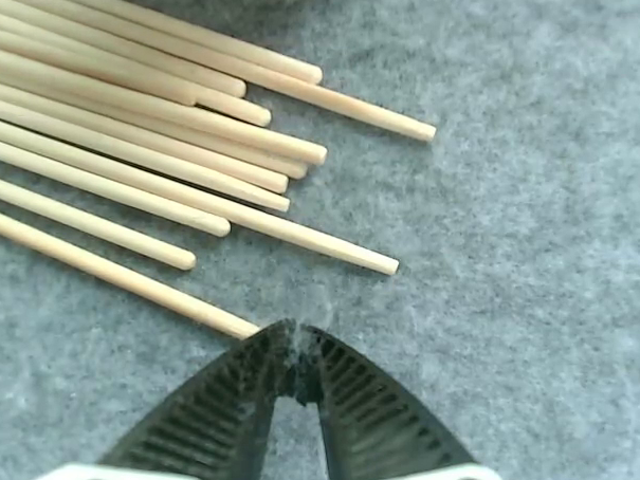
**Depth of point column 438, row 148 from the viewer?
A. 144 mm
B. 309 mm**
A

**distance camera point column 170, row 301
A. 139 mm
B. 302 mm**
A

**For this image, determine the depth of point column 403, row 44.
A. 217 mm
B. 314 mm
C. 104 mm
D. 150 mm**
D

